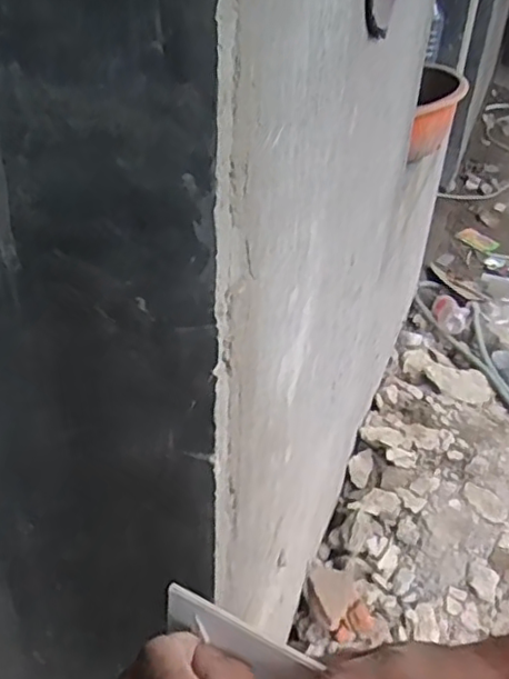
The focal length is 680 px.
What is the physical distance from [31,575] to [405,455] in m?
1.051

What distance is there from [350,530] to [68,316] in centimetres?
116.1

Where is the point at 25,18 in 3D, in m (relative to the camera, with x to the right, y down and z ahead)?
(-0.142, -0.199, 0.404)

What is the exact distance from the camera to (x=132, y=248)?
0.486 m

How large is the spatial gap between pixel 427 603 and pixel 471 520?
21.5cm

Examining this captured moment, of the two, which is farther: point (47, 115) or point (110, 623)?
point (110, 623)

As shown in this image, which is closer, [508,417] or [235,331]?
[235,331]

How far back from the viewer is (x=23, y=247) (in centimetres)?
52.9

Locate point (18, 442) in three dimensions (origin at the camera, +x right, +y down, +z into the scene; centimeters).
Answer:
(-23.6, 10.1, 70.6)

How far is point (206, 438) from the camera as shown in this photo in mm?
589

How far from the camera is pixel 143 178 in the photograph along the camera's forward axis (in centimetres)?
44.4

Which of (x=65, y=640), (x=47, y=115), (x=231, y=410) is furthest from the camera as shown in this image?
(x=65, y=640)

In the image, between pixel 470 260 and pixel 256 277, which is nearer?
pixel 256 277

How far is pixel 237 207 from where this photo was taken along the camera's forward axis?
476 mm

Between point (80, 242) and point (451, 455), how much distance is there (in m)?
1.435

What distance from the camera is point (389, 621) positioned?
1435 millimetres

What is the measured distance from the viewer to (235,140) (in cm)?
43.5

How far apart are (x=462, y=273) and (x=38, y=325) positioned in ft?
7.563

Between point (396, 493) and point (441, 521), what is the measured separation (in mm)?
122

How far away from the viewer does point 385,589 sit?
1487mm

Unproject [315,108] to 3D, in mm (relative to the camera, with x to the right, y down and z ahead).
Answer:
(54, -208, 589)

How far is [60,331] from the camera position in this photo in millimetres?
574

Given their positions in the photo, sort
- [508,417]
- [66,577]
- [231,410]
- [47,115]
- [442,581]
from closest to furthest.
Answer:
[47,115] < [231,410] < [66,577] < [442,581] < [508,417]
